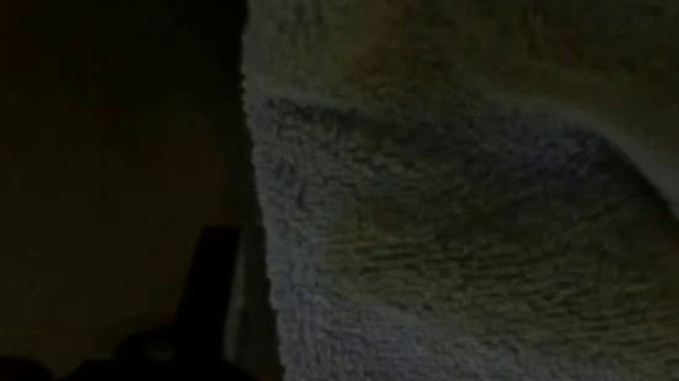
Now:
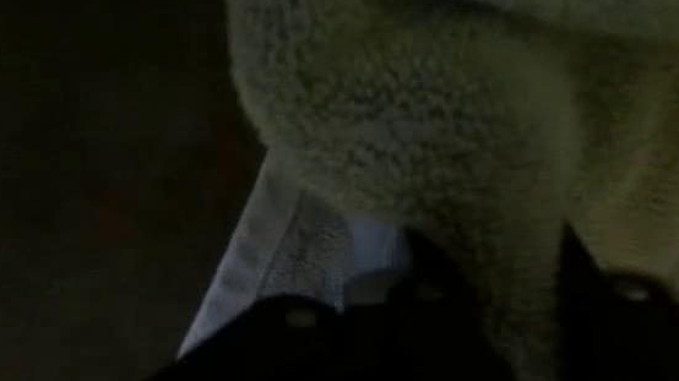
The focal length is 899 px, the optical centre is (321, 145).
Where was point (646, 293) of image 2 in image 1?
on the gripper
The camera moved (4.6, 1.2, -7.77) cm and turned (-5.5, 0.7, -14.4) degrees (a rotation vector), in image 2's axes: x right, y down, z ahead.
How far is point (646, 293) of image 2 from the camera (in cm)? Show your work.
Same point in image 1: it moves with the camera, so can't triangulate
Depth by eye ≈ 12.9 cm
